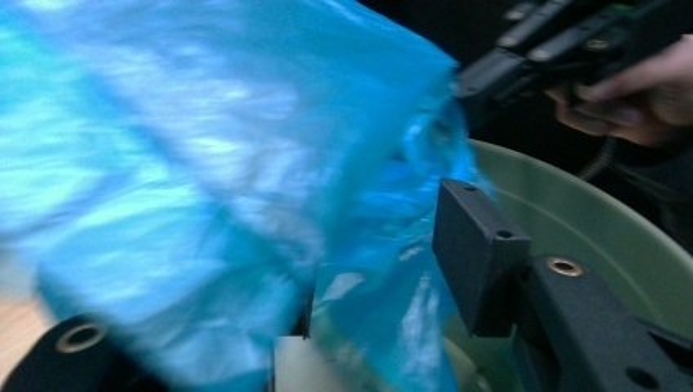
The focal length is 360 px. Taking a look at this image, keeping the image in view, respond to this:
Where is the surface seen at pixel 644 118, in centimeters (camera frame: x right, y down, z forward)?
(18.4, -4.7, 21.5)

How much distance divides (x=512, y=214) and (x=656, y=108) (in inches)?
4.21

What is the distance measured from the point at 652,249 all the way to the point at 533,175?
0.262ft

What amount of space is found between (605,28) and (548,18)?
0.028 metres

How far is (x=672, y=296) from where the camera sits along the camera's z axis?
193 mm

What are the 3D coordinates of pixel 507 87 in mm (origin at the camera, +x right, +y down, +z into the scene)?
(79, -52, 170)

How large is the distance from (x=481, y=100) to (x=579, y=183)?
0.118 meters

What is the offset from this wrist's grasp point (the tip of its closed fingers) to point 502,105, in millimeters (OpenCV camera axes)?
(67, -51, 61)

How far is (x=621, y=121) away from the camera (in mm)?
216

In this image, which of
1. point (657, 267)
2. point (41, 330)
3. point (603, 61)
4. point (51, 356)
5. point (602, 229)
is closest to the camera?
point (51, 356)

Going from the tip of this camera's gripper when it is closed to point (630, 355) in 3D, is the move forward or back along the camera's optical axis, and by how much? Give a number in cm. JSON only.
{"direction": "back", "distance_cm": 6.7}

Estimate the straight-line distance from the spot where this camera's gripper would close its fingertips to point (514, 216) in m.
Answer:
0.197

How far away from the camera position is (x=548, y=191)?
0.819ft

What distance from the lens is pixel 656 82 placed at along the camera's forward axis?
17.7cm

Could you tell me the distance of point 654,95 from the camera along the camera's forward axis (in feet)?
0.638

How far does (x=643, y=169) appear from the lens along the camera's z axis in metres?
0.252

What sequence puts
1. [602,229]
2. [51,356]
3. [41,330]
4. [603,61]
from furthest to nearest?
[41,330], [602,229], [603,61], [51,356]

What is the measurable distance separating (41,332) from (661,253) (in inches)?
17.80

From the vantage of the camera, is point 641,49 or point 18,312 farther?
point 18,312

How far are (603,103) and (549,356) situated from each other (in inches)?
8.22

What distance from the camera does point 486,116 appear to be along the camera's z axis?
0.176 m

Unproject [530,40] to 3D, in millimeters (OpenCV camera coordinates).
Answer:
(95, -80, 180)

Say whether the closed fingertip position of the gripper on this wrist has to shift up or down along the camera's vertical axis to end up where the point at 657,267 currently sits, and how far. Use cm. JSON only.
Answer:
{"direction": "down", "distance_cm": 3.4}

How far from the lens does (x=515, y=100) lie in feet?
0.568

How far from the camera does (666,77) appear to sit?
0.173 m

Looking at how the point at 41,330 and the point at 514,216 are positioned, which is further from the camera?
the point at 41,330

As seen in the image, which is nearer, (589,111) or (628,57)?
(628,57)
